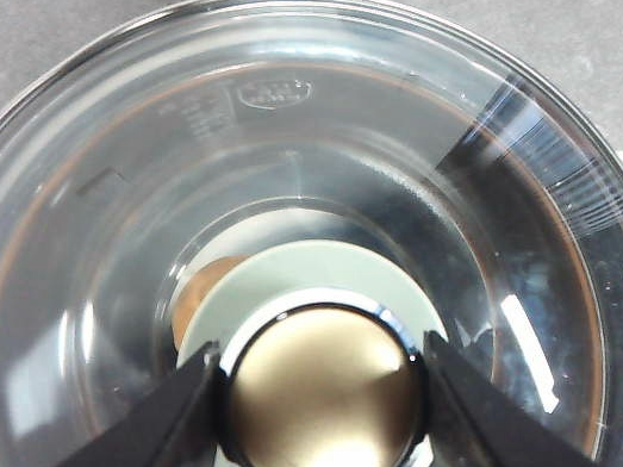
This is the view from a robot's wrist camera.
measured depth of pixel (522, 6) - 13.0 inches
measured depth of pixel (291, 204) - 10.3 inches
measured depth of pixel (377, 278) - 5.2 inches
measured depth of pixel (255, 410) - 4.3 inches
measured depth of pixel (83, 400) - 8.3 inches
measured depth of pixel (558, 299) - 8.2 inches
